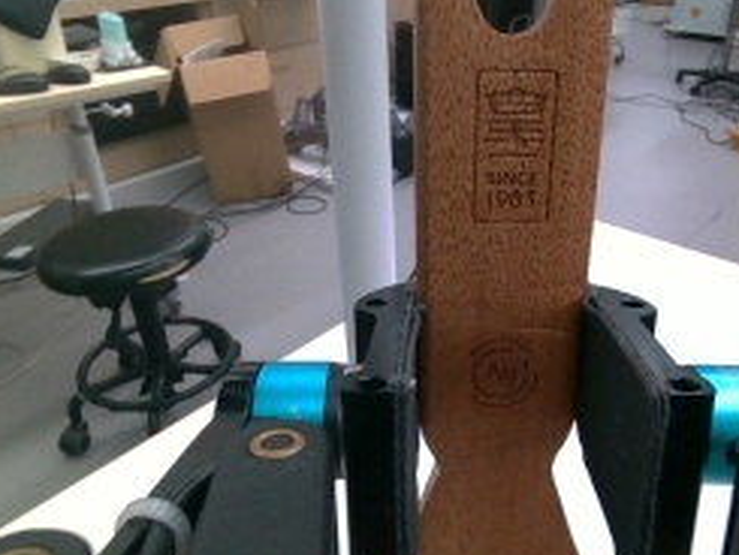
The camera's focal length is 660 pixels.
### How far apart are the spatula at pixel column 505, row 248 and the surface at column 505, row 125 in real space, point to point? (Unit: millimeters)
I get 17 mm.

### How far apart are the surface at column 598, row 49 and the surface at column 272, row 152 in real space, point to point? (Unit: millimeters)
I get 2485 mm.

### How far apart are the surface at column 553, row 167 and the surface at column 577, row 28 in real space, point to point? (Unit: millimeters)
I get 18 mm.

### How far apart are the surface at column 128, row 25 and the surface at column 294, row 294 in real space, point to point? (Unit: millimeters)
I get 1363 mm.

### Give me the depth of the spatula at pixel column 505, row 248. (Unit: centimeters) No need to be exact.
Close to 9 cm.

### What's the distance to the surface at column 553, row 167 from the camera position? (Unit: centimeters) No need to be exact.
Looks like 9 cm.

